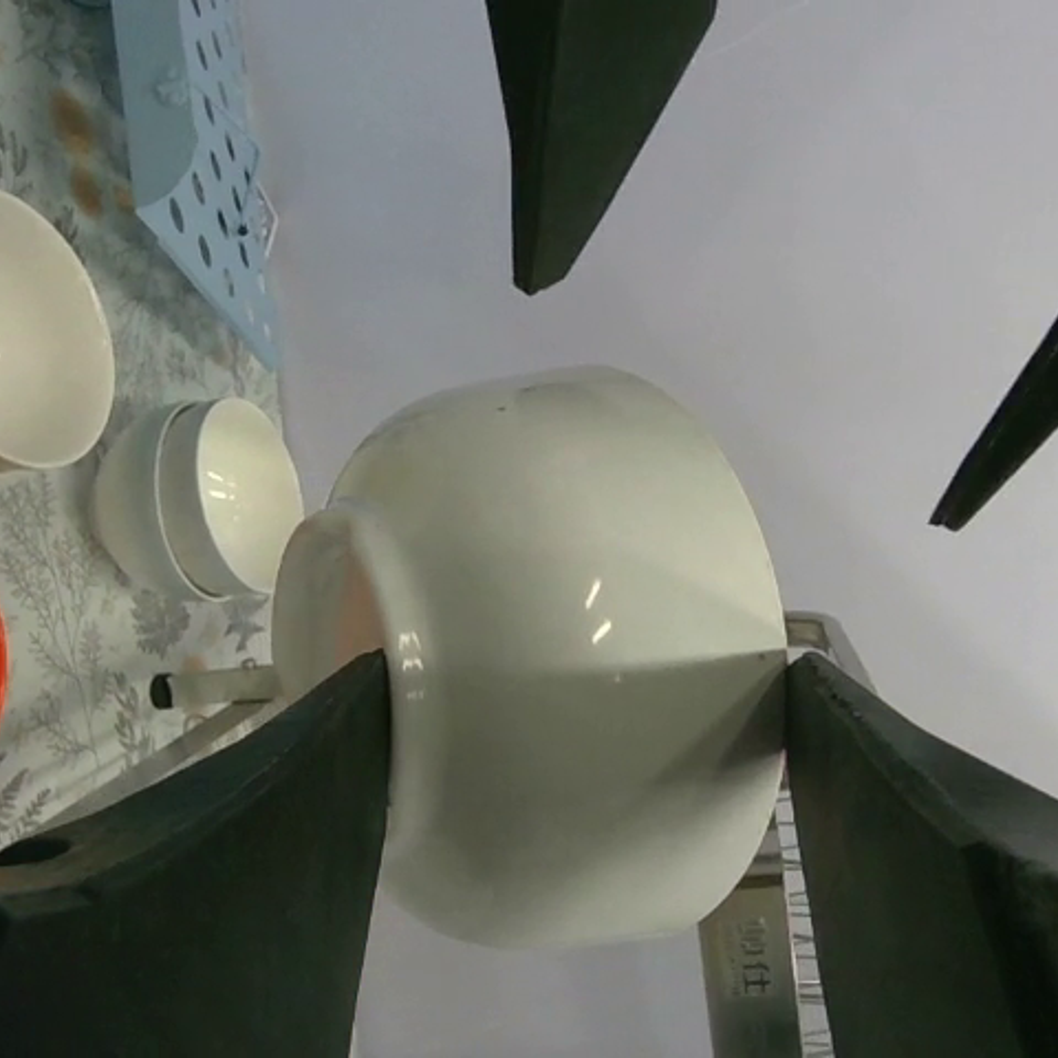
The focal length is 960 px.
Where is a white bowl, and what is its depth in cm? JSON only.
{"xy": [525, 552], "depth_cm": 13.7}
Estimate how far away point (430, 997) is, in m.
0.837
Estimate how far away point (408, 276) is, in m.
0.796
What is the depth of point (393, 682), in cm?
13.0
